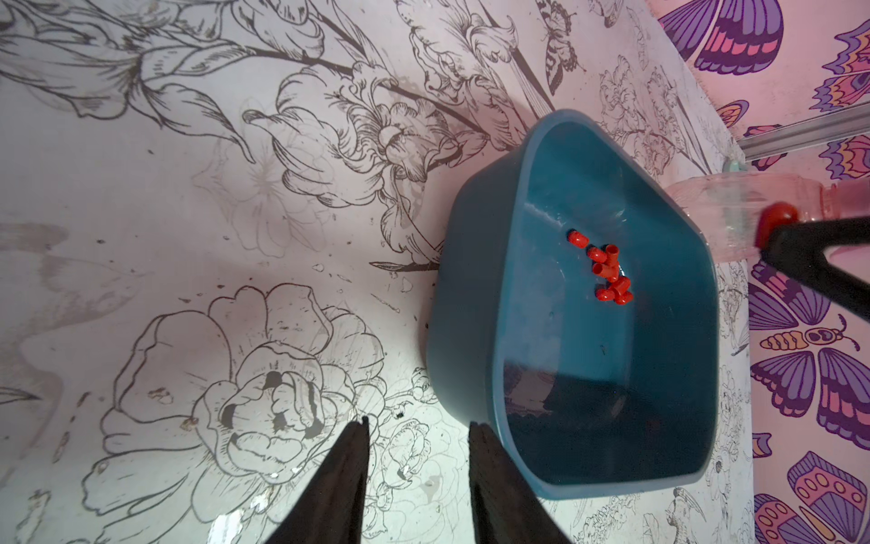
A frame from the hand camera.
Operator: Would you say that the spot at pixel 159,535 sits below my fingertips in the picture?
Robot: Yes.
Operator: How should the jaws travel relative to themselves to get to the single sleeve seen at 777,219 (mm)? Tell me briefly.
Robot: It needs 310 millimeters to the right, 3 millimeters up and 190 millimeters forward.
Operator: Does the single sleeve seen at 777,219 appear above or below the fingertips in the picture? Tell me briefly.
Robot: In the picture, the single sleeve seen at 777,219 is above the fingertips.
